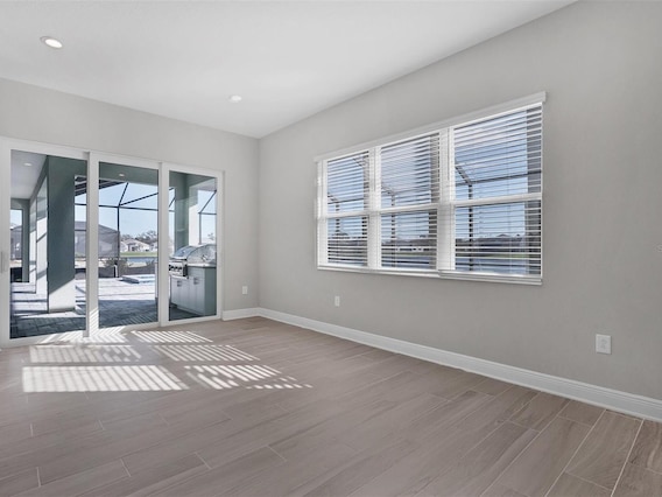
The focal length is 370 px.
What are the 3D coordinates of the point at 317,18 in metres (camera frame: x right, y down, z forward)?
(-0.10, -1.75, 2.85)

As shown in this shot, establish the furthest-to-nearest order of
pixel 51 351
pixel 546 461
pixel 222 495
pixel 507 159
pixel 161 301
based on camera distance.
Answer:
pixel 161 301, pixel 51 351, pixel 507 159, pixel 546 461, pixel 222 495

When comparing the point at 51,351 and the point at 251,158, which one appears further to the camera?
the point at 251,158

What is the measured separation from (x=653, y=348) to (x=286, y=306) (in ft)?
13.0

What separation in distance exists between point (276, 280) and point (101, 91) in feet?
10.2

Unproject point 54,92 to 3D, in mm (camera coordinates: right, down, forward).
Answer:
(-3043, -1710, 4074)

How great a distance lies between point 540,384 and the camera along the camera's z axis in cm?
280

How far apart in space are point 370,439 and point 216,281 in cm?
387

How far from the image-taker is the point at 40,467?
1.79m

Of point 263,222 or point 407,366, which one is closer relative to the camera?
point 407,366

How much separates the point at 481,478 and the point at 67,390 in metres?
2.85

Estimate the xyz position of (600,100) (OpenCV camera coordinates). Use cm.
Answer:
(182, -100, 255)

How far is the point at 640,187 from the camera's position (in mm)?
2392

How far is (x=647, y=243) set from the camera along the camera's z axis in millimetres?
2365

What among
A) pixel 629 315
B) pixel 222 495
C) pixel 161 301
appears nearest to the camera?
pixel 222 495

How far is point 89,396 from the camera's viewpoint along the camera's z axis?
105 inches

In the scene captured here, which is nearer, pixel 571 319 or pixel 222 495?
pixel 222 495

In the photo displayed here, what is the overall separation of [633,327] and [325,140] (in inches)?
140

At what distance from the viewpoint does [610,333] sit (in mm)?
2506

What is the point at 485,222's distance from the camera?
10.4ft

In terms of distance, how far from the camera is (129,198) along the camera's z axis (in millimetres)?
4737

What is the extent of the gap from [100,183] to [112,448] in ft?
11.6

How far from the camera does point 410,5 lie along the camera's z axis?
2703 mm
